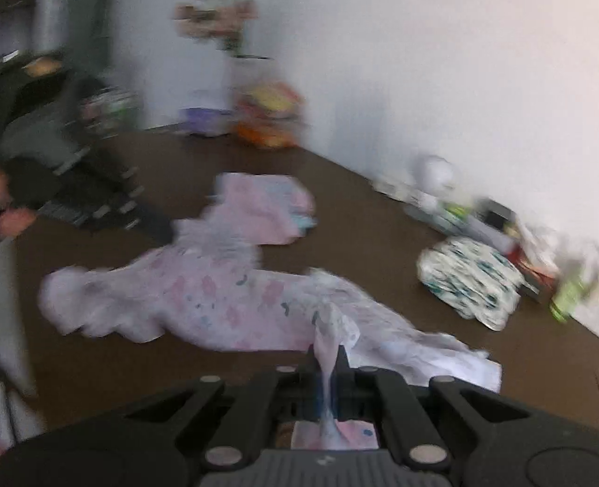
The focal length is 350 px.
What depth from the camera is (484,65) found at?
1.823 ft

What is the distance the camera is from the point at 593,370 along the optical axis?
0.376 metres

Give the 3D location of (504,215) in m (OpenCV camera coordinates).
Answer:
(0.384, -0.061, 0.578)

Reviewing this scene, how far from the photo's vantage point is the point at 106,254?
0.500m

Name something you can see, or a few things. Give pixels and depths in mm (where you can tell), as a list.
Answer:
- green bottle [572, 294]: 459 mm
- floral garment [216, 299]

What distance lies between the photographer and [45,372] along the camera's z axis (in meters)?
0.309

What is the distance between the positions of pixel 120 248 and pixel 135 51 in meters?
2.419

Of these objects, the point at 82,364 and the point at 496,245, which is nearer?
the point at 82,364

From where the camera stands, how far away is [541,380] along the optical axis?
364 mm

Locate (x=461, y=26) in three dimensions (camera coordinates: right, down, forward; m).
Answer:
(0.315, -0.455, 0.560)

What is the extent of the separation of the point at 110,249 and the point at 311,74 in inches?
28.25

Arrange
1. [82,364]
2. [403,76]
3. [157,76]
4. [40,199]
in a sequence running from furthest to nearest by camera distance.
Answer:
[157,76]
[403,76]
[82,364]
[40,199]

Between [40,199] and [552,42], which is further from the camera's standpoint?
[552,42]

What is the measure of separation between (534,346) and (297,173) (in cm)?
61.6

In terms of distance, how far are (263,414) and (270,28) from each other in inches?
46.29

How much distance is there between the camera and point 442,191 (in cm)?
67.6

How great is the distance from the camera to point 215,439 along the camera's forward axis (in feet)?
0.193

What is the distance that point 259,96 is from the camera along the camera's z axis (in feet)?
2.954
